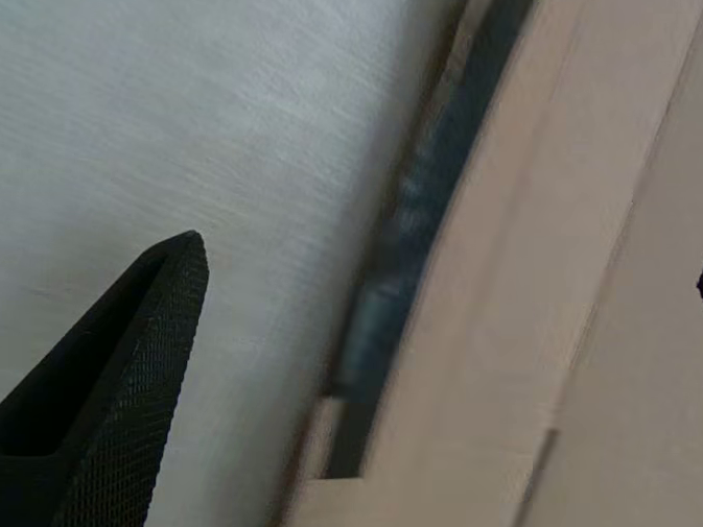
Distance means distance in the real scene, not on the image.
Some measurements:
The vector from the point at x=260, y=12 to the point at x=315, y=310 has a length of 81 mm.
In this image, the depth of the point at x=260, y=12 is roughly 178 mm.
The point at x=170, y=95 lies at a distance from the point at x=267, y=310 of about 62 mm.
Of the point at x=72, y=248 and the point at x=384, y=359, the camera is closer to the point at x=72, y=248.
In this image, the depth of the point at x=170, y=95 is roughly 175 mm.
